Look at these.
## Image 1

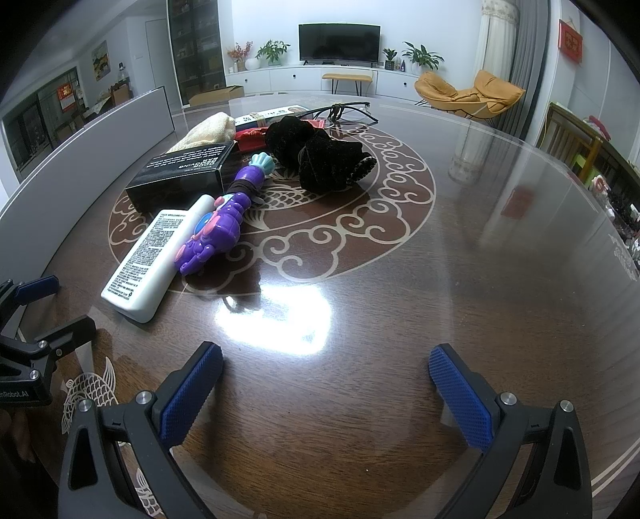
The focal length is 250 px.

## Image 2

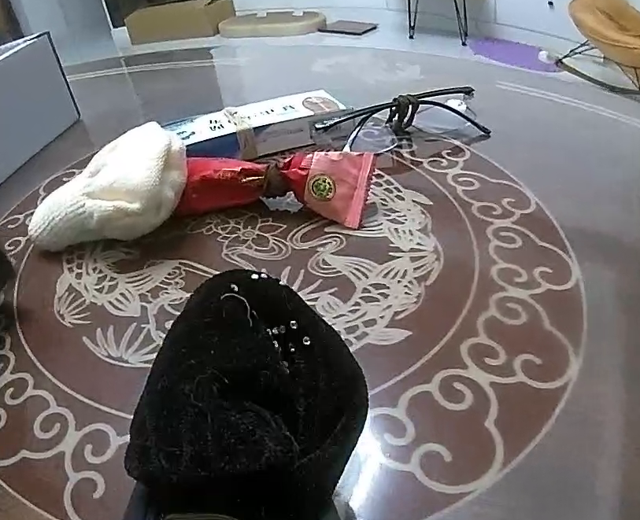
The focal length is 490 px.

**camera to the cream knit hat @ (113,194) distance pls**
23.4 cm.

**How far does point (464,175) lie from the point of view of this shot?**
28.8 cm.

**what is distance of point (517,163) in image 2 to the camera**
30.0 cm.

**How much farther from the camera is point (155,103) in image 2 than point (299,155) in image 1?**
23.4 cm.

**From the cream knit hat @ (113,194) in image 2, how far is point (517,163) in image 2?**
24.6 cm.

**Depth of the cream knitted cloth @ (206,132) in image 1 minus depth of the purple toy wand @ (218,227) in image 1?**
8.0 cm.

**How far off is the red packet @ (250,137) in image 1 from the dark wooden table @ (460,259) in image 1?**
23.8 cm.

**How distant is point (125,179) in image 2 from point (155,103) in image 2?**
22.8 cm.

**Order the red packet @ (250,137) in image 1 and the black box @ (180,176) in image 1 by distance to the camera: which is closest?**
The black box.

